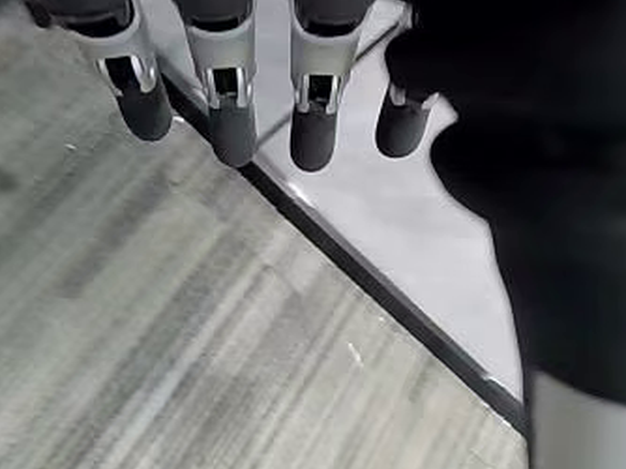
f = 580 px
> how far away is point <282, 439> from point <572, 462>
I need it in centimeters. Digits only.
61.4
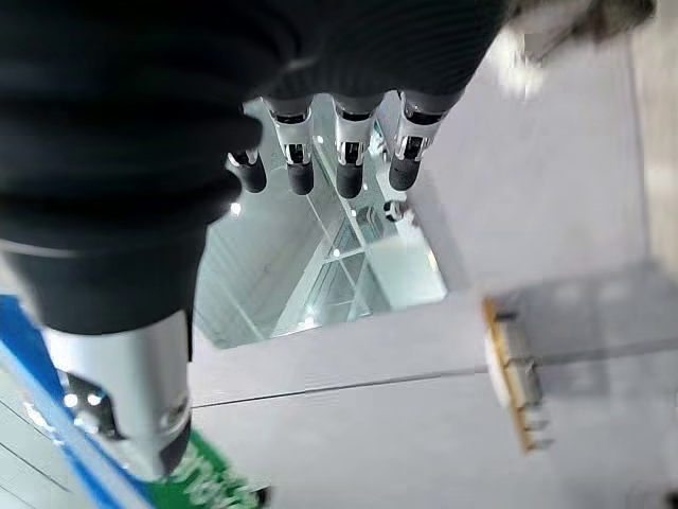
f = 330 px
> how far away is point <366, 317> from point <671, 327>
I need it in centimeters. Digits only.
54.4
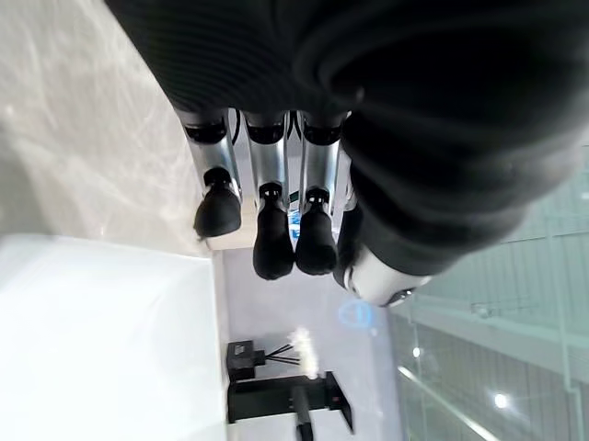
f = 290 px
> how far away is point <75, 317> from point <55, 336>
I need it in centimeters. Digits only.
1.4
